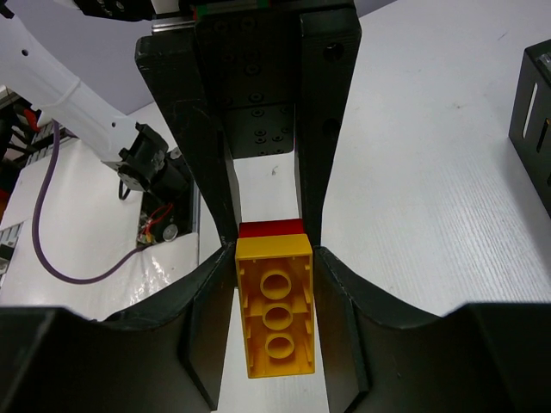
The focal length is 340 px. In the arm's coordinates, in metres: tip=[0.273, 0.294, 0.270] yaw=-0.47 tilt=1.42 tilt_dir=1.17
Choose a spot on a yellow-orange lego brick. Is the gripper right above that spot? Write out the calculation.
Yellow-orange lego brick: at (274, 264)
Spot straight below the gripper: (272, 252)
Gap right in the picture ~ 0.001 m
Gap up in the picture ~ -0.007 m
Picture right, in the arm's axes = (cos(yaw), sin(yaw)) = (cos(-0.47), sin(-0.47)) = (0.892, -0.453)
Picture up, in the arm's axes = (-sin(yaw), cos(yaw)) = (0.453, 0.892)
Move = gap right * picture right + gap up * picture up = 0.001 * (0.892, -0.453) + (-0.007) * (0.453, 0.892) = (-0.002, -0.007) m
New position = tip + move = (0.273, 0.294) + (-0.002, -0.007) = (0.271, 0.287) m
Distance to move = sqrt((-0.002)**2 + (-0.007)**2) = 0.007 m
Lined up (within 0.02 m)? 0.007 < 0.02, so yes
